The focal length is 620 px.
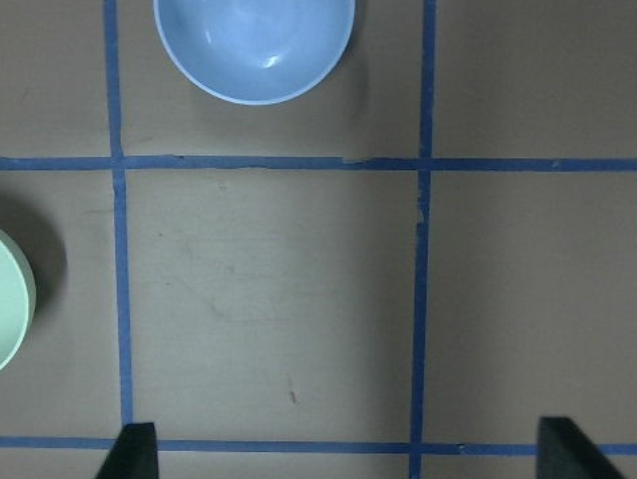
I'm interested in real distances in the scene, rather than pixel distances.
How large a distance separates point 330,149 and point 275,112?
0.052 m

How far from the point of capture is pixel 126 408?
0.524 metres

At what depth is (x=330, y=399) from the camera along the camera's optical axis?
52.6 centimetres

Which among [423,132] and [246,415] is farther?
[246,415]

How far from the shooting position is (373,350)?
0.518 metres

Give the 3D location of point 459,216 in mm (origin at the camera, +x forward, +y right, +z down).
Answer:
(497, 112, -18)

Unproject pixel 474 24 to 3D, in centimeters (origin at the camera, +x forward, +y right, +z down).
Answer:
(46.7, 11.8, -16.3)

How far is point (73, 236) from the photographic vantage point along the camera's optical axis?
49.4 centimetres

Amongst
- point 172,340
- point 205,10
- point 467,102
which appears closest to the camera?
point 205,10

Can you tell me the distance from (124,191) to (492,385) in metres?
0.341

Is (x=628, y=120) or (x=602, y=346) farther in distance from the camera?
(x=602, y=346)

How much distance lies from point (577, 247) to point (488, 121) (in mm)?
125

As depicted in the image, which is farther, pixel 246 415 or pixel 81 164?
pixel 246 415

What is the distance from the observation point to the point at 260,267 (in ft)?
1.646

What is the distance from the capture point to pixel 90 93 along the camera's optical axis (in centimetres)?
47.1

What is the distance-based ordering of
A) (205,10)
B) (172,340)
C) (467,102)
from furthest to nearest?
(172,340)
(467,102)
(205,10)

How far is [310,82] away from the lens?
43.5cm

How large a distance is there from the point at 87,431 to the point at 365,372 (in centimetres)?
24.0

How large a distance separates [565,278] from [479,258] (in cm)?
7.2

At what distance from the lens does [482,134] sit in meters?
0.484

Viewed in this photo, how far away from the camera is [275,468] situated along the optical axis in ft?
1.763

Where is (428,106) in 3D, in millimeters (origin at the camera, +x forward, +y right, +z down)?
(479, 85, -103)

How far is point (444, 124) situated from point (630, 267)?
192 mm
